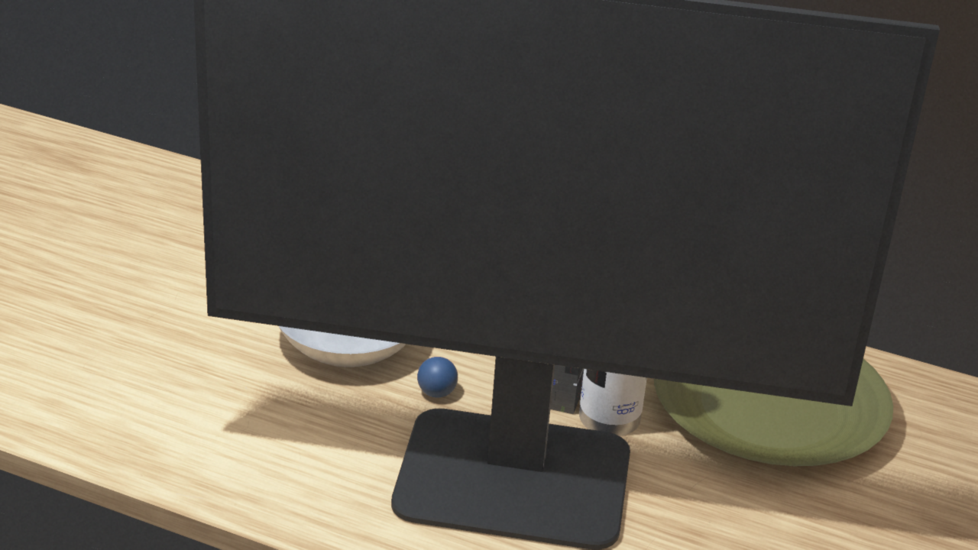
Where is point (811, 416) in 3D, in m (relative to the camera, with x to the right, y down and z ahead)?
(0.338, 0.149, 1.692)

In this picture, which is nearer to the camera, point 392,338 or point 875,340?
point 392,338

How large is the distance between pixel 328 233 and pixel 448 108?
175mm

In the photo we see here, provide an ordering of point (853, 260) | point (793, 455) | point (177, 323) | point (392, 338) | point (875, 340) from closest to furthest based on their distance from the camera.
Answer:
point (853, 260) < point (392, 338) < point (793, 455) < point (177, 323) < point (875, 340)

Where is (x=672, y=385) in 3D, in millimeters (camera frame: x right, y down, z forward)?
(194, 117, 1703)

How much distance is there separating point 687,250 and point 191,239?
73.0cm

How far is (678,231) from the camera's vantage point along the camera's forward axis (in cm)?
140.1

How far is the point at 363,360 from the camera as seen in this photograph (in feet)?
5.513

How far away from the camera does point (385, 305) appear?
149.1 centimetres

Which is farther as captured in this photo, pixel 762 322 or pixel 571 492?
pixel 571 492

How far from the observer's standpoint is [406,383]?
1.705m

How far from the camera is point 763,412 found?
1.694m

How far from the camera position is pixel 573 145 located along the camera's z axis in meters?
1.371

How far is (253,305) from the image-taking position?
1.514 metres

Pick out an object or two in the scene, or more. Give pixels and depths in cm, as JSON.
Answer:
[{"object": "monitor", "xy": [557, 209], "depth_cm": 140.7}]

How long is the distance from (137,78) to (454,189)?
7.953ft

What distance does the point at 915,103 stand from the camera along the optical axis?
4.275 feet

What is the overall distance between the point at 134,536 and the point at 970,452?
1.299 meters
